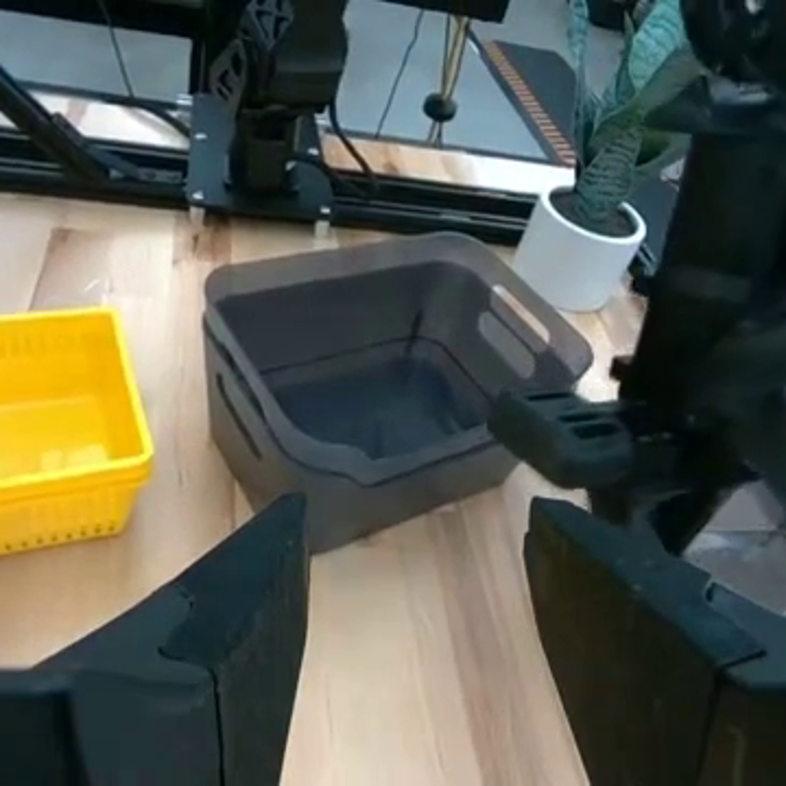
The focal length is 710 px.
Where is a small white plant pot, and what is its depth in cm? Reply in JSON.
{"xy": [570, 260], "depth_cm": 58.7}
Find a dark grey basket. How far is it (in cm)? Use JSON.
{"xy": [372, 339], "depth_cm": 48.6}
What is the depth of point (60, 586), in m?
0.347
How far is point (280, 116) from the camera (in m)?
0.560
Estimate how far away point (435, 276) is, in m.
0.470
